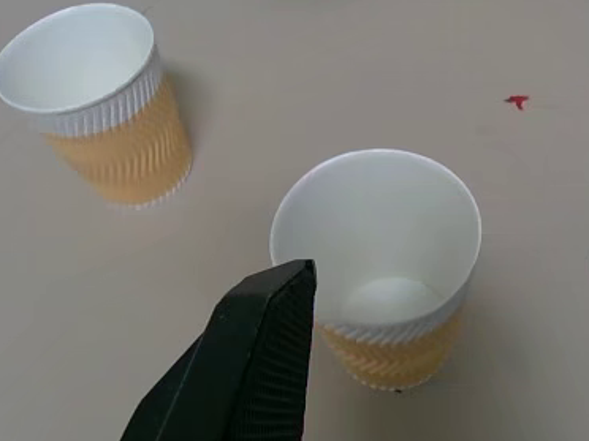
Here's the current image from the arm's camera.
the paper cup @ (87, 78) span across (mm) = 59
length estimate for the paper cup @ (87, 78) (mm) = 94
